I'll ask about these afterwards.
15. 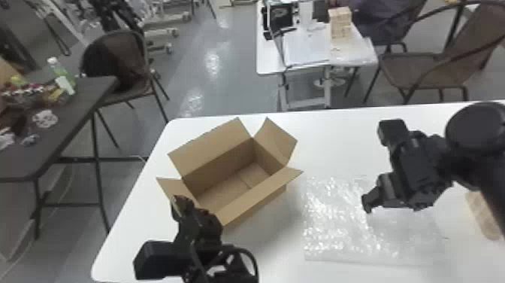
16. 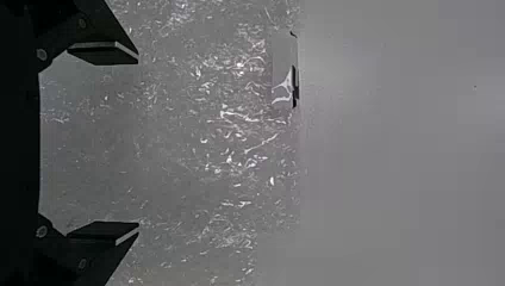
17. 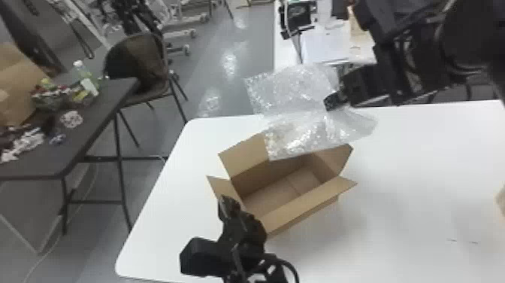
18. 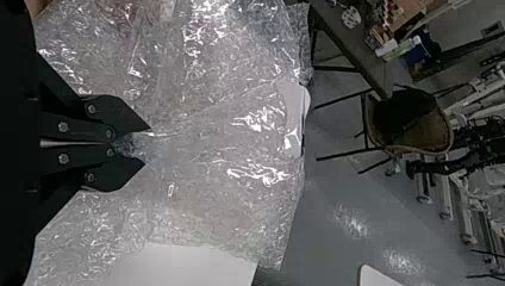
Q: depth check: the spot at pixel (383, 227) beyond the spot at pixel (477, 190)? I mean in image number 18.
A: Nope.
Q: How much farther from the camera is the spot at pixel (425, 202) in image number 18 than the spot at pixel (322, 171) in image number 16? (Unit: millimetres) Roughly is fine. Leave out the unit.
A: 2661
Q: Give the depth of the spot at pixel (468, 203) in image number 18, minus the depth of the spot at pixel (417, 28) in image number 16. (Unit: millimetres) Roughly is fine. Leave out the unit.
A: 3314
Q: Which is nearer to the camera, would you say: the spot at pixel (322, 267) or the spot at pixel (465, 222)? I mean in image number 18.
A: spot at pixel (322, 267)
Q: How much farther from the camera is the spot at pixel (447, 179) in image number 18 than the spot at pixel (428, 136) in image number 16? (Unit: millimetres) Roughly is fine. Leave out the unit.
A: 3126
